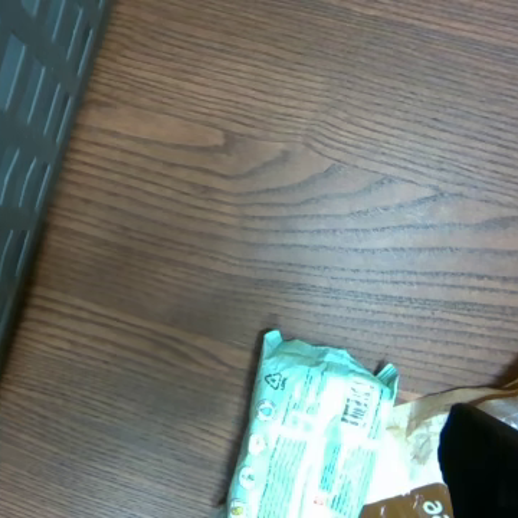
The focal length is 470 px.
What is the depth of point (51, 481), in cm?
29.4
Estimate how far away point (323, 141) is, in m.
0.277
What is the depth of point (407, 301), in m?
0.276
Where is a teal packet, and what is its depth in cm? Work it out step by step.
Position in the image: (321, 403)
Endpoints: (249, 423), (376, 454)
Span in pixels = sqrt((376 - 249)^2 + (454 - 423)^2) = 131 px
True span: about 7.1 cm
Depth = focal length * true span / span in pixels = 470 * 7.1 / 131 = 25.5 cm
